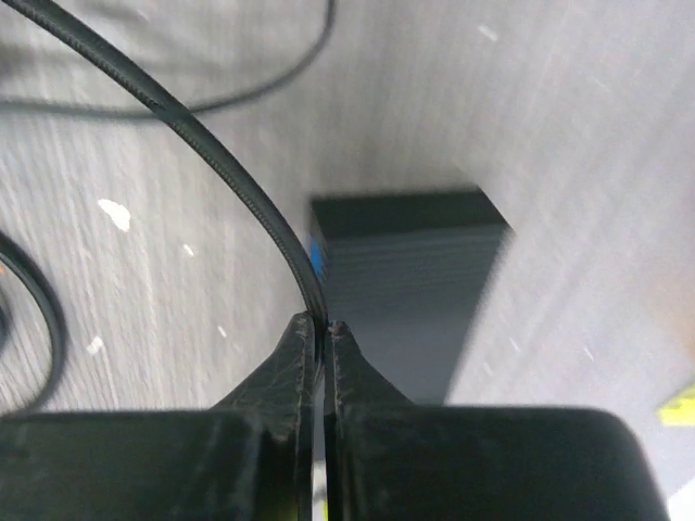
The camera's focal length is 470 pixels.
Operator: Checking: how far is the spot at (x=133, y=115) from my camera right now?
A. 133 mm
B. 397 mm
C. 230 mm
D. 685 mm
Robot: A
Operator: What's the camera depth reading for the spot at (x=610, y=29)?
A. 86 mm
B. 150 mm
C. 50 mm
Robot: B
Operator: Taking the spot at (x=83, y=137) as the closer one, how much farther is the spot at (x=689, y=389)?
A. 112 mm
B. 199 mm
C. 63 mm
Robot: B
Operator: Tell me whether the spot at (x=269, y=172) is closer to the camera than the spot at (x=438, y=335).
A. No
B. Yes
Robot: B
